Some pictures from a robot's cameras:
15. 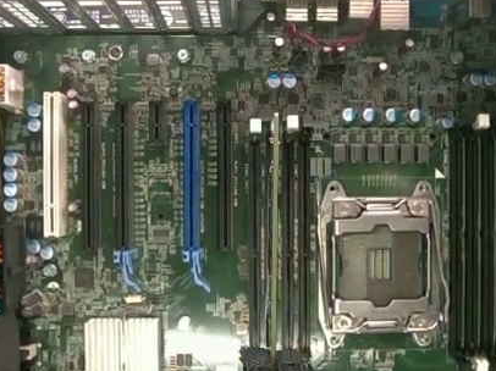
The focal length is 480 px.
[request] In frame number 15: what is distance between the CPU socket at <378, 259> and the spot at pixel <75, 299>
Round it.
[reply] Looks like 19 cm.
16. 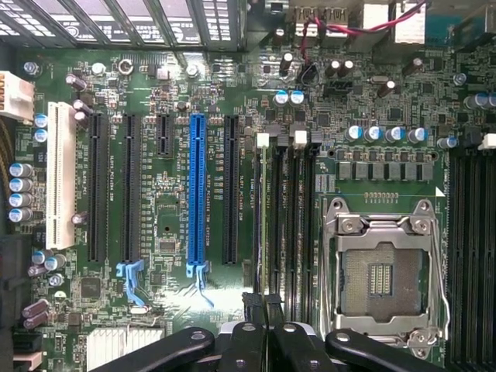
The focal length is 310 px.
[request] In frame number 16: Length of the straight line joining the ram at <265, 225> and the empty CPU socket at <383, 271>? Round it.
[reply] About 8 cm.
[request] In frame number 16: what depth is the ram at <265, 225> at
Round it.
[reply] Looks like 19 cm.
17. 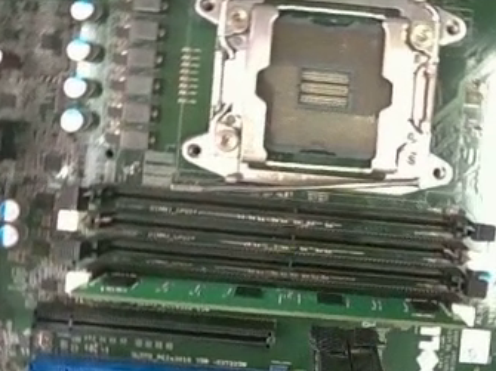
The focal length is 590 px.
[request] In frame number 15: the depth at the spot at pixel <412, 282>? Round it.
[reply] About 30 cm.
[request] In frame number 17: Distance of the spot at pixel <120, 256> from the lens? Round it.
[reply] It's roughly 23 cm from the lens.
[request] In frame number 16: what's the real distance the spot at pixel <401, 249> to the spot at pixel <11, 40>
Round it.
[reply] It's about 27 cm.
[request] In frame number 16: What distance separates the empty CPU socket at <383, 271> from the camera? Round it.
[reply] It's about 19 cm away.
